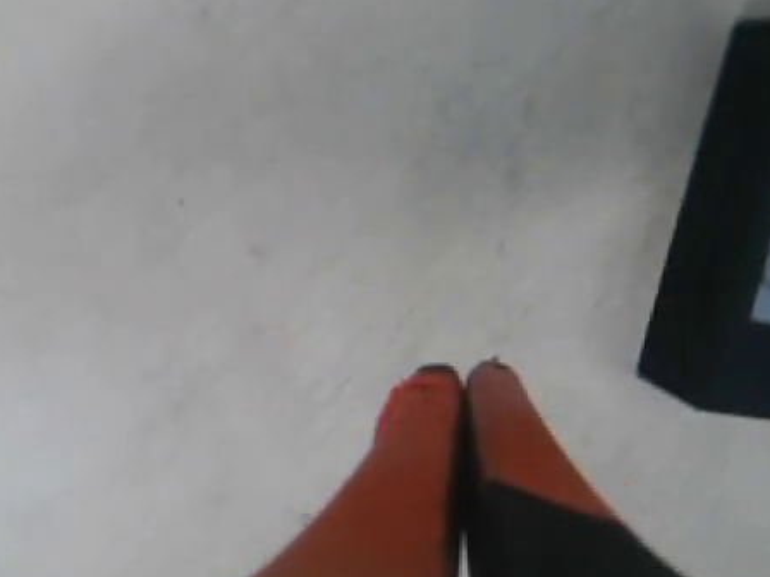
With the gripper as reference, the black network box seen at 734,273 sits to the right.
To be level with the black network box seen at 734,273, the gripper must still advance 63 millimetres.
